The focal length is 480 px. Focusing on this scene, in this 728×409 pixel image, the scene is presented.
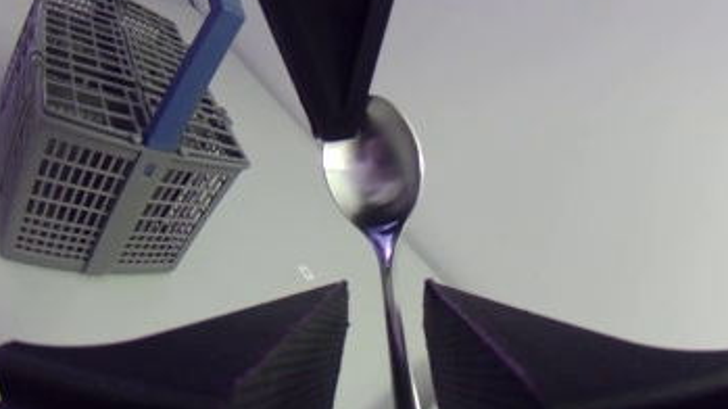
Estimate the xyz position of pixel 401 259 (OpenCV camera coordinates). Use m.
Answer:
(0.052, 0.078, 0.662)

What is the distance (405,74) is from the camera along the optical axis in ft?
2.353

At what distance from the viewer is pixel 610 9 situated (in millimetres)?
568

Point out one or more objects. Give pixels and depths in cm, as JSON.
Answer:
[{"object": "spoon", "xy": [376, 176], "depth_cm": 13.5}]

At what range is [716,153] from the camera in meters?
0.517

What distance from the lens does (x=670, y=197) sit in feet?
1.813

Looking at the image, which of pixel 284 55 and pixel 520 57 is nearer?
pixel 284 55

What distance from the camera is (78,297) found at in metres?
0.272

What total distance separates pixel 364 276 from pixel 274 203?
0.444ft

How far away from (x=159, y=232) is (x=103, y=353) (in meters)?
0.277

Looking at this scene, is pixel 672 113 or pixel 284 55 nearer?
pixel 284 55

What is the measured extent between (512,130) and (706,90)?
0.968 feet

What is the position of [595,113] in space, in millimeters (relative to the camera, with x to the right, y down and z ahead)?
(320, -123, 593)

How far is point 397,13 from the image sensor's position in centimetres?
71.6

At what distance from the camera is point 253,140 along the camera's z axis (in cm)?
64.0

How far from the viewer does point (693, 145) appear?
1.746 feet

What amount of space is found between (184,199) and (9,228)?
122 millimetres

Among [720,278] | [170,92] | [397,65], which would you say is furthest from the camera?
[397,65]
